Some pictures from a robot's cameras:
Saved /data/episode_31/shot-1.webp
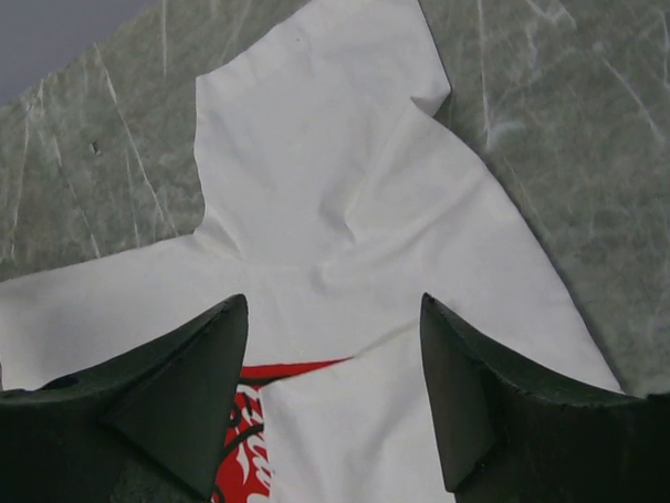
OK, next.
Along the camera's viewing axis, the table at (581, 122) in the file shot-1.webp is 0.25 m out.
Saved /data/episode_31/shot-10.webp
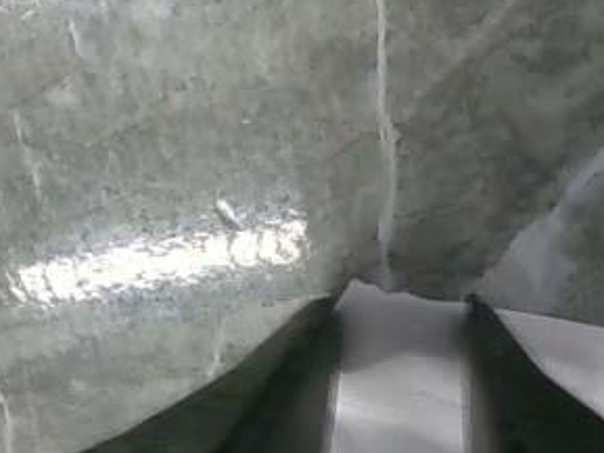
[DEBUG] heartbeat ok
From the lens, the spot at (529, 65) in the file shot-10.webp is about 0.13 m away.
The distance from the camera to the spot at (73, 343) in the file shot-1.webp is 0.47 m.
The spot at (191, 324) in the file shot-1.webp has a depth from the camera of 0.11 m.
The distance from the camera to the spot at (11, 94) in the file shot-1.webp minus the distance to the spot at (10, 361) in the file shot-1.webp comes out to -0.07 m.
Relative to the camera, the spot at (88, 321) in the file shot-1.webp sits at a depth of 0.46 m.
